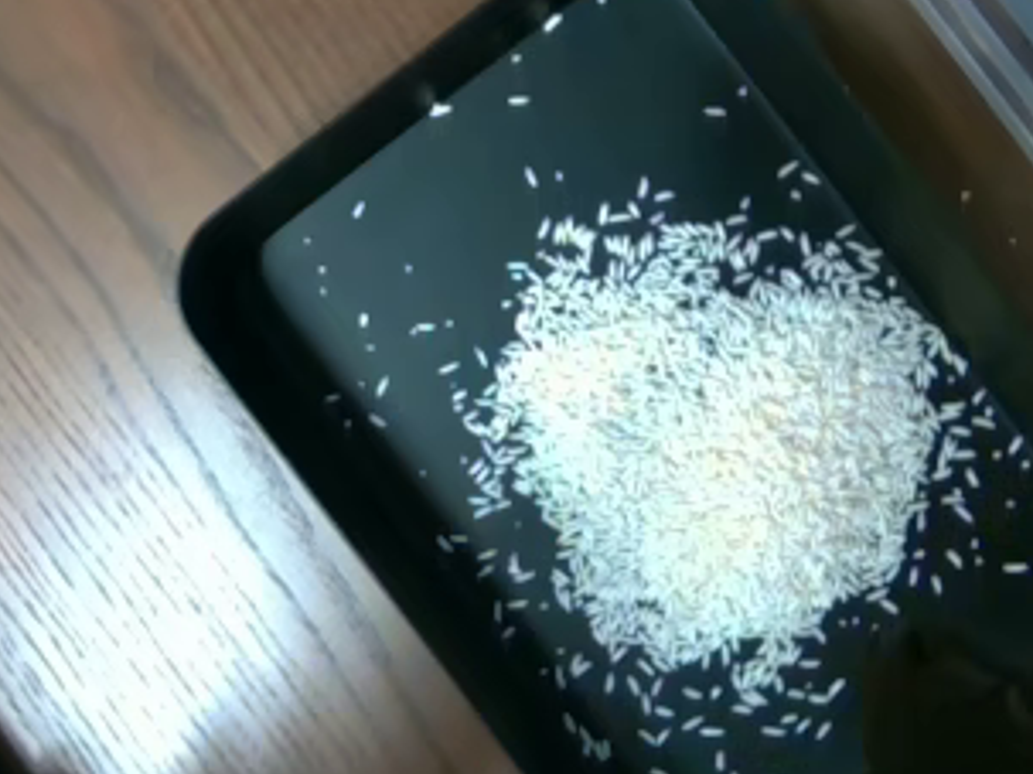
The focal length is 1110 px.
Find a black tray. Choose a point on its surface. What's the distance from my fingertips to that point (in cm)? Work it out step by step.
Where the fingertips would meet: at (368, 683), depth ≈ 9.5 cm
Black tray: at (632, 69), depth ≈ 34.2 cm
Forward = object depth − fingertip depth = 34.2 − 9.5 = 24.7 cm
Right of the fingertips ≈ 7.9 cm
Down from the fingertips ≈ -10.2 cm
Straight-line distance = √(forward² + right² + down²) = √(24.7² + 7.9² + (-10.2)²) = 27.9 cm
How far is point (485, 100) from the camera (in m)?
0.348
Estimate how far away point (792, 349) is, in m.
0.341
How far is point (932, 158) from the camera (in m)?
0.334
